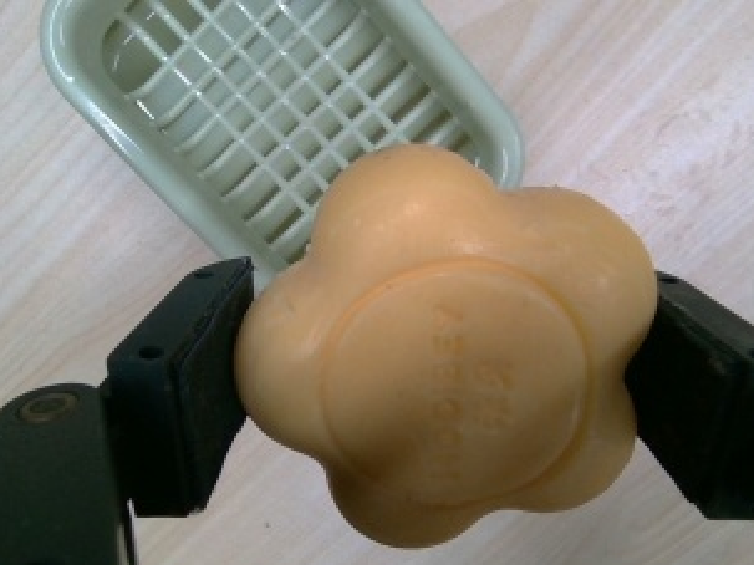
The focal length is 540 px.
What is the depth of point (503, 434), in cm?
7.8
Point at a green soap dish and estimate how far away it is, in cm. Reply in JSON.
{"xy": [240, 93], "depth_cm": 16.3}
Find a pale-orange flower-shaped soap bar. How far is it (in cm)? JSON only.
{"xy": [439, 342], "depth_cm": 7.4}
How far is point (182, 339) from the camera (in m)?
0.073
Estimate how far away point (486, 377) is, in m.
0.076
